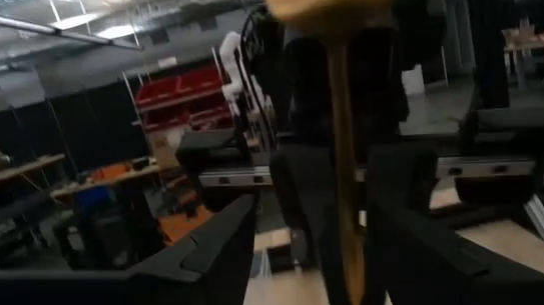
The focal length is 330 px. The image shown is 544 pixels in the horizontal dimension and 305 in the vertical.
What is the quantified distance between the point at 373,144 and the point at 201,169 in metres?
0.09

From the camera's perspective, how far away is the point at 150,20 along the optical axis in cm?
445.1

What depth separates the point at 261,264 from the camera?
0.61 metres

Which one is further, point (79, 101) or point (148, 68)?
point (148, 68)

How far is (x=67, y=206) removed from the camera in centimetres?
301.0

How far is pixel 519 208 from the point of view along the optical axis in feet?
1.84

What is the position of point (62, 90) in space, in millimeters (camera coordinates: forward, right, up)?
(4303, -2697, 800)

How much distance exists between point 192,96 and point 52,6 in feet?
7.15

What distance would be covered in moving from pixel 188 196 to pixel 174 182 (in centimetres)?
29.3

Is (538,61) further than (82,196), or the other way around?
(538,61)

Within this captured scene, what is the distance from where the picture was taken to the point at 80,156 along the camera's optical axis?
401.7 centimetres

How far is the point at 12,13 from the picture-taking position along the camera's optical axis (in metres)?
3.98

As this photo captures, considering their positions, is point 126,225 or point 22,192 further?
point 22,192

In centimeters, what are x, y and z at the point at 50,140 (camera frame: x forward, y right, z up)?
(407.3, -270.1, 14.5)

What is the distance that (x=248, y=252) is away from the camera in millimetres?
92

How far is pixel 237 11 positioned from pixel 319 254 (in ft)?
15.96

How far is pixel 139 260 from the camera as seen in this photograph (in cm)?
275.4

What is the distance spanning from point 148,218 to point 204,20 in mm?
2902

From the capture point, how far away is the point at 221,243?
71 mm

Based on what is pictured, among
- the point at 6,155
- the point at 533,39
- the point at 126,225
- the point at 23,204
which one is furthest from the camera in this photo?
the point at 533,39

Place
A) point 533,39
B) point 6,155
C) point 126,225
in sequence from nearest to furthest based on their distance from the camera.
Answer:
point 126,225
point 6,155
point 533,39

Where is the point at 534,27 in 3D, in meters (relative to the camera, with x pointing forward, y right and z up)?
(4.303, 3.653, 1.744)

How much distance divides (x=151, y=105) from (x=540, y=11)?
5183 mm
